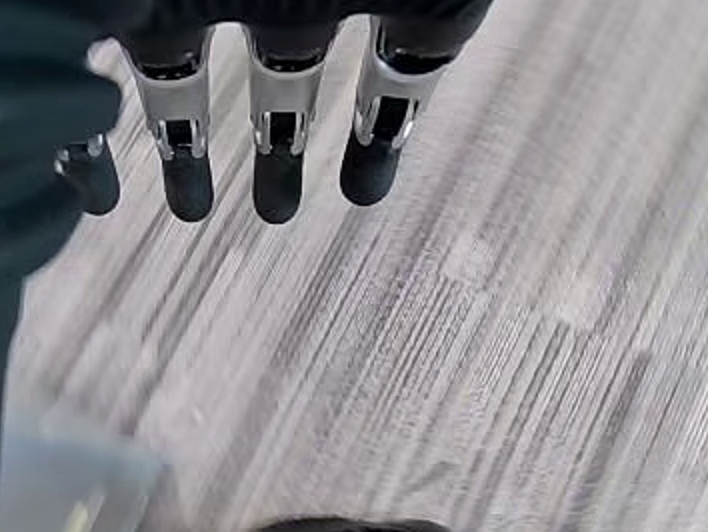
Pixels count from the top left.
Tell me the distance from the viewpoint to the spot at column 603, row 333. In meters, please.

Depth: 0.593m.

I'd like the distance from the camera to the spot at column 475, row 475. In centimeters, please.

54.8cm or so.

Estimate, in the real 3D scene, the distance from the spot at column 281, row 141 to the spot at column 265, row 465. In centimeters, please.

Close to 43.5cm.

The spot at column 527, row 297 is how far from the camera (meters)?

It's roughly 0.602m from the lens.

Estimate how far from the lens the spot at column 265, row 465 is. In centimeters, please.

55.0cm, roughly.

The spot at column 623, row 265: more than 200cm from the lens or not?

no

